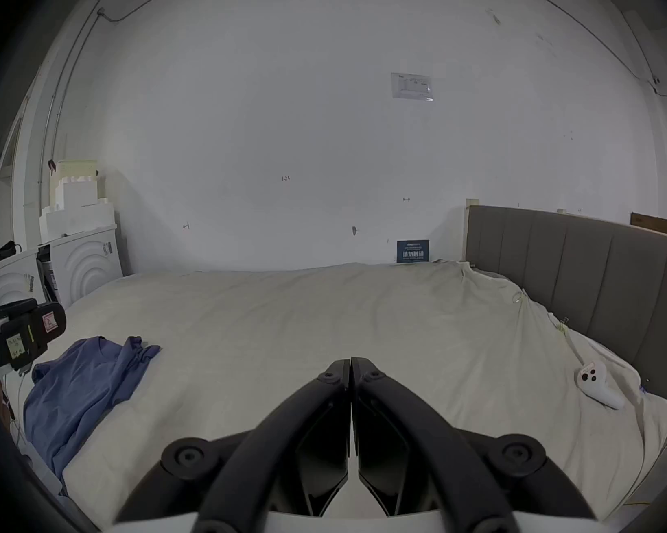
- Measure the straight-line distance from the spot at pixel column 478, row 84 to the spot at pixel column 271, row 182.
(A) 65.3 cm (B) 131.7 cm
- (B) 131.7 cm
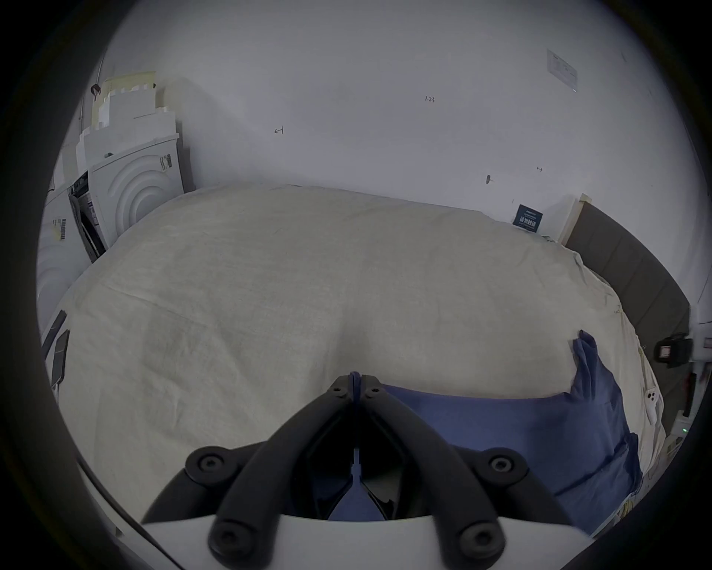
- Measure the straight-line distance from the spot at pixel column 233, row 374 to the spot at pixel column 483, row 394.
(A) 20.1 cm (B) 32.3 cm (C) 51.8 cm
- (B) 32.3 cm
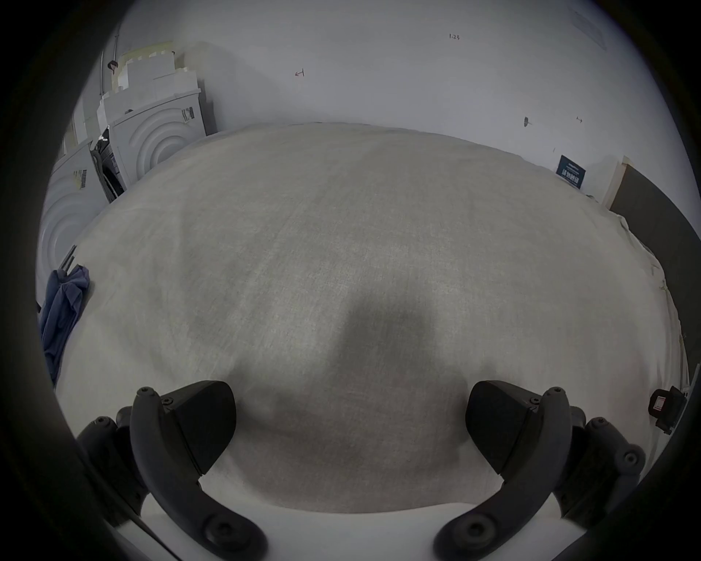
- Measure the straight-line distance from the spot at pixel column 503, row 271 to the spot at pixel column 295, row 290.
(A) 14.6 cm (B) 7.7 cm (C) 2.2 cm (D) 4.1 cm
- (A) 14.6 cm
